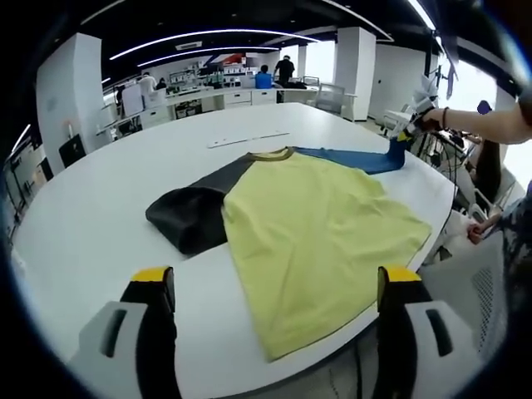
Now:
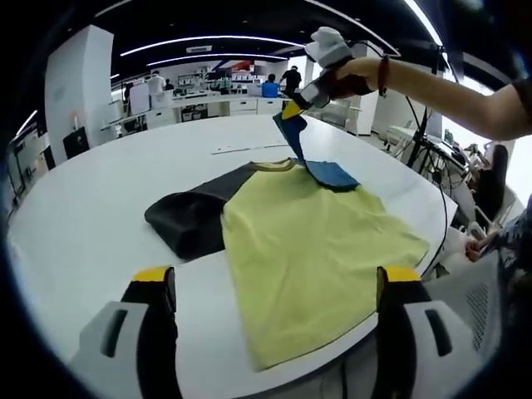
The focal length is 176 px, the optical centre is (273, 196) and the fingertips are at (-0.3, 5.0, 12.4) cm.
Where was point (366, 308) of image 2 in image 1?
[373, 294]
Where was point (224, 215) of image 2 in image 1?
[225, 207]
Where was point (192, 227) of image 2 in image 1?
[193, 222]
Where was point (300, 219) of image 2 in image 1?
[301, 207]
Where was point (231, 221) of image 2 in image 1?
[232, 213]
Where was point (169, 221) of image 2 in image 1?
[170, 218]
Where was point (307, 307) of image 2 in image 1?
[313, 295]
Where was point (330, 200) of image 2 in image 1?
[330, 186]
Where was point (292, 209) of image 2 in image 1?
[292, 196]
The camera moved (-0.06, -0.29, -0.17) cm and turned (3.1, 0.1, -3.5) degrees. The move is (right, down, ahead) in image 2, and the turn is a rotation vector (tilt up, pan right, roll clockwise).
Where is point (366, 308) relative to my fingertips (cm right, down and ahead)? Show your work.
Match in image 1: (373, 294)
Lens distortion: too large to triangulate
Estimated depth ≈ 17.5 cm
Right of the camera ≈ 12.5 cm
Down from the camera ≈ 15.1 cm
Offset = (right, down, depth) - fingertips = (12.5, 15.1, 17.5) - (-0.3, 5.0, 12.4) = (12.8, 10.1, 5.1) cm
Is that point where the fingertips would close? no
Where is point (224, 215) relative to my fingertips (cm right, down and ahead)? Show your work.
Match in image 1: (225, 207)
Lens distortion: small
With the camera's turn undone = (225, 207) rotated by (-3.1, -0.1, 3.5) degrees = (224, 214)
Shift in y = 214 - 215 = -1 px, too small to triangulate
Estimated depth ≈ 30.0 cm
Right of the camera ≈ -8.7 cm
Down from the camera ≈ 3.3 cm
Offset = (right, down, depth) - fingertips = (-8.7, 3.3, 30.0) - (-0.3, 5.0, 12.4) = (-8.4, -1.7, 17.6) cm
Is that point where the fingertips would close? no
